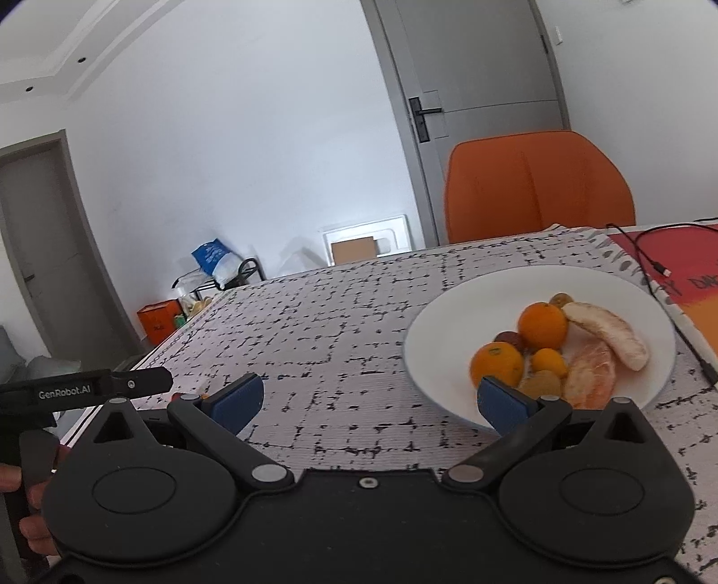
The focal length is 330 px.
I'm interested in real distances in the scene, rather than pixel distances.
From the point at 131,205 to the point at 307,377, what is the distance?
8.283 ft

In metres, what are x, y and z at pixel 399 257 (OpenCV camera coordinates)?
(0.048, -0.062, 0.525)

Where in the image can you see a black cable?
[658, 267]

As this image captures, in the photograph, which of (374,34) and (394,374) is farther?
(374,34)

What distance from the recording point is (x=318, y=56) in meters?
1.40

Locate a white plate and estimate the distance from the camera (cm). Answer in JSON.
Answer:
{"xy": [435, 333], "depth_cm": 26.5}

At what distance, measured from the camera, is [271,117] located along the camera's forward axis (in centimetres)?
159.5

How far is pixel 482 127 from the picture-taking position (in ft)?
4.68

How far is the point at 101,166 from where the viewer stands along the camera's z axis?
1868 millimetres

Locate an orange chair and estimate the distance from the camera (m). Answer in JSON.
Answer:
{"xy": [536, 188], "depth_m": 0.693}

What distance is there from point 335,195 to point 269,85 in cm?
75.0

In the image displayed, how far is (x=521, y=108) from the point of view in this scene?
1.34 m

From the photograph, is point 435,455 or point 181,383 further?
point 181,383

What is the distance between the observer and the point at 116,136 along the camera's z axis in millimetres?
1748

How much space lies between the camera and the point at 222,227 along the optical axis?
1.96 m

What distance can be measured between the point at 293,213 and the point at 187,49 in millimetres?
1343

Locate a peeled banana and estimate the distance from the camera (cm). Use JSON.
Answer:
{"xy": [605, 334], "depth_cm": 19.0}

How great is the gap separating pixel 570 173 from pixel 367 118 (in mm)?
1165

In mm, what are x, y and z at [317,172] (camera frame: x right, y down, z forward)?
(-273, -664, 1696)

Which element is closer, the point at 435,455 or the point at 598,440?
the point at 598,440

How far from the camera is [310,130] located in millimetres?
1598
